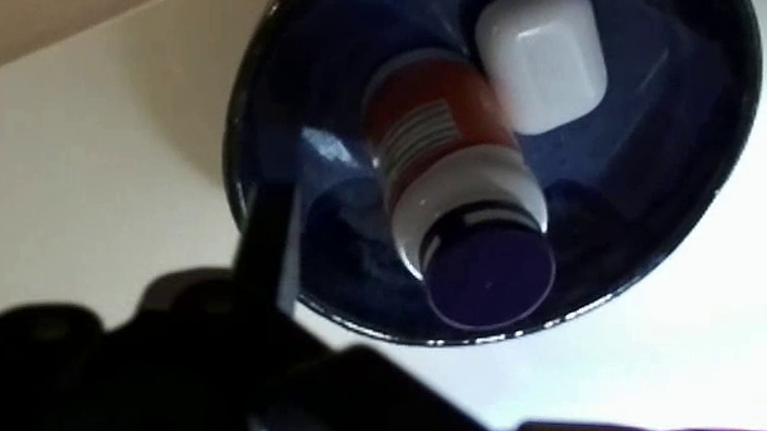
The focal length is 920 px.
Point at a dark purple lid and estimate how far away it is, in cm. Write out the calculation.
Position in the image: (491, 261)
Edge pixels: (427, 289), (553, 258)
Span in the image = √((553 - 427)² + (289 - 258)²) = 130 px
Real span ≈ 3.9 cm
Depth = focal length · real span / span in the image = 920 · 3.9 / 130 = 27.6 cm
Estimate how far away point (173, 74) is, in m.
0.348
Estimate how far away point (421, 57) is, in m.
0.334
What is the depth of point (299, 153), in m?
0.331
